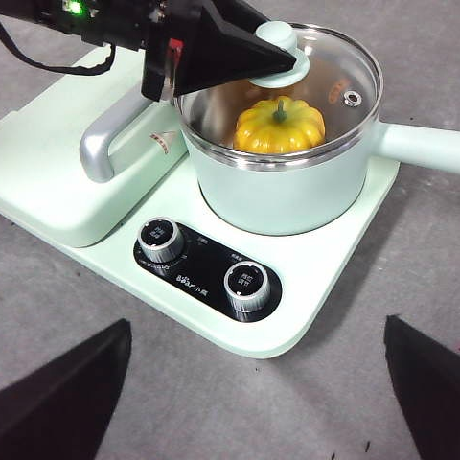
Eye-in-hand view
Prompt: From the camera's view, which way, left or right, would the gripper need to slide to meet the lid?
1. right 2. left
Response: 1. right

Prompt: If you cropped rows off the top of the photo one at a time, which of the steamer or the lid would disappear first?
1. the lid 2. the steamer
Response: 1. the lid

